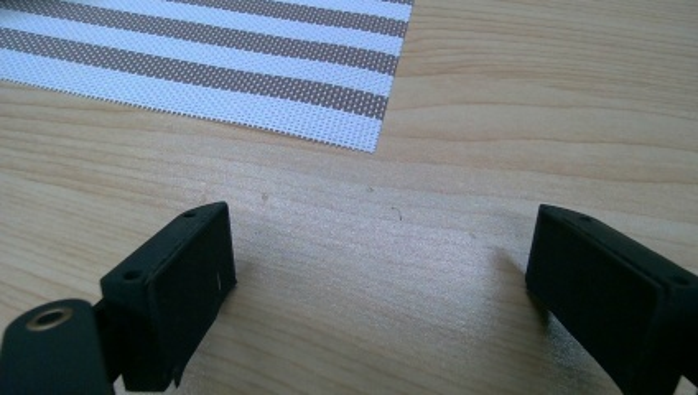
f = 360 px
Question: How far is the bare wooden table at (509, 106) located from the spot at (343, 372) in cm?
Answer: 10.8 cm

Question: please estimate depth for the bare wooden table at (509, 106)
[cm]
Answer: 13.2 cm

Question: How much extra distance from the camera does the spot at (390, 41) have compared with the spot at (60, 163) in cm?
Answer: 2.7 cm

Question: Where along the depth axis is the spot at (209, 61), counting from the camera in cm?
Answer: 14.2 cm

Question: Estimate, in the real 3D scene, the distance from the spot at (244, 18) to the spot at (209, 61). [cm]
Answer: 2.8 cm

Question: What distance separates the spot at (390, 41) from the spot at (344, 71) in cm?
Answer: 2.6 cm

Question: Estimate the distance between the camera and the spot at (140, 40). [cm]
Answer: 14.8 cm

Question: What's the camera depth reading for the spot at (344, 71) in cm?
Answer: 13.9 cm

